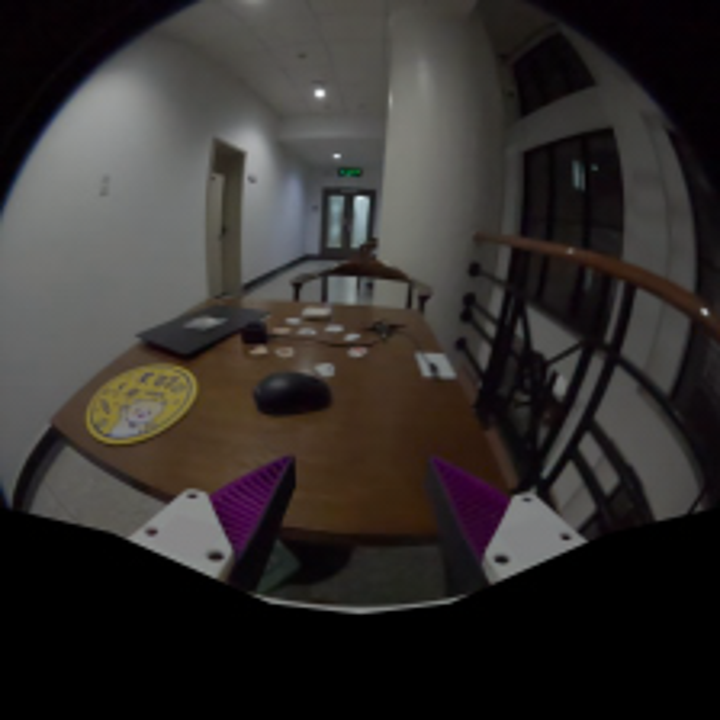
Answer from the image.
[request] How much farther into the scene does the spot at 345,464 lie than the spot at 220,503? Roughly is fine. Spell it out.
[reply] Eight inches.
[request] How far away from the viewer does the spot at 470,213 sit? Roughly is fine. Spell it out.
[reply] Fifty-four inches.
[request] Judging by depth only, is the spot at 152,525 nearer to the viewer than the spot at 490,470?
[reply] Yes.
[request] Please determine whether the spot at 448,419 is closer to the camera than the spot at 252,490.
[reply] No.
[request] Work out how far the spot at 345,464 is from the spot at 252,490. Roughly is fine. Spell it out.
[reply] Seven inches.
